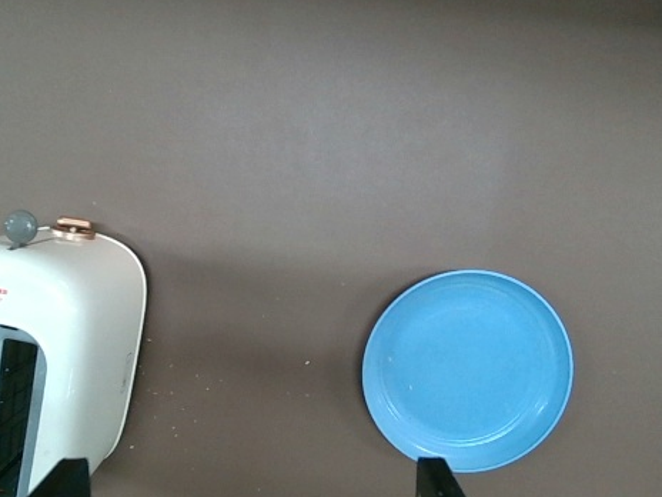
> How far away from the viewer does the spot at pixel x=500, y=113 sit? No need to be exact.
53 cm
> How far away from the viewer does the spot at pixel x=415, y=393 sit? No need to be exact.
55 cm
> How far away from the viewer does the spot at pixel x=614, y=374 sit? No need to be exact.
56 cm
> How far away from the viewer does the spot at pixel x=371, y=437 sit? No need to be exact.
55 cm
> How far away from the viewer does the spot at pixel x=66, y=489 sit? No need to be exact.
13 cm
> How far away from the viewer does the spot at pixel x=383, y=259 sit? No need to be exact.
54 cm
